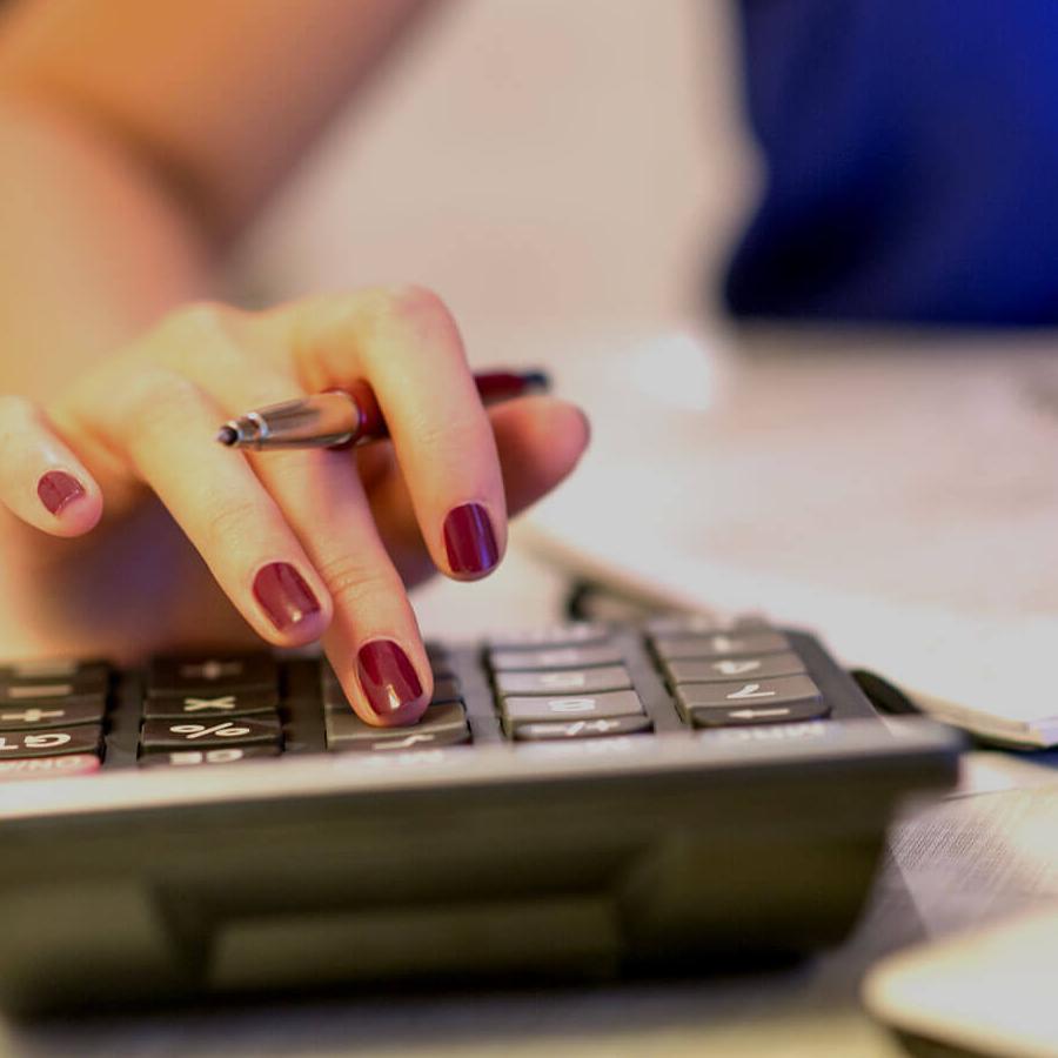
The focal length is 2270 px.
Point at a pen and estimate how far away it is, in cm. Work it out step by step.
Position in the image: (348, 415)
Opposite edges: (216, 439), (548, 380)
Size in pixels = sqrt((548 - 216)^2 + (439 - 380)^2) = 337 px
Real size: about 9.5 cm
Distance = focal length * real size / size in pixels = 2270 * 9.5 / 337 = 64.0 cm
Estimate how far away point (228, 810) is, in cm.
51.3
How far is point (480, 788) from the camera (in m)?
0.519
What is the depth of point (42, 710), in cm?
59.5
